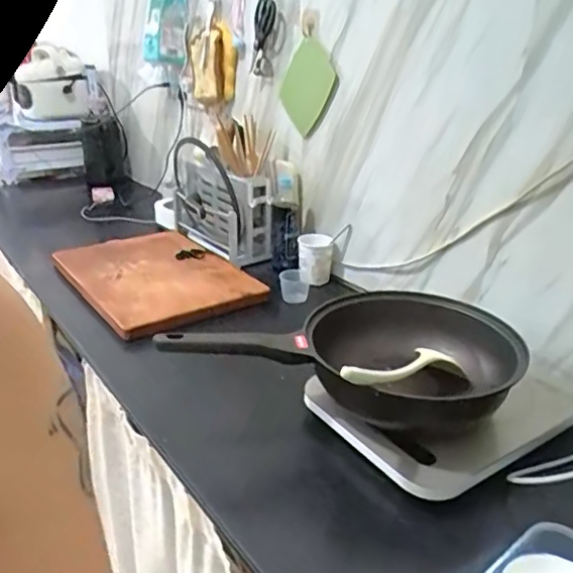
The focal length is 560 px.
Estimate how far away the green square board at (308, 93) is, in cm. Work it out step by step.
Edge pixels: (312, 36), (303, 138)
Actual size ≈ 22.5 cm
Apparent size = √((312 − 303)² + (138 − 36)²) = 102 px
Depth = focal length × actual size ÷ apparent size = 560 × 22.5 ÷ 102 = 123.5 cm
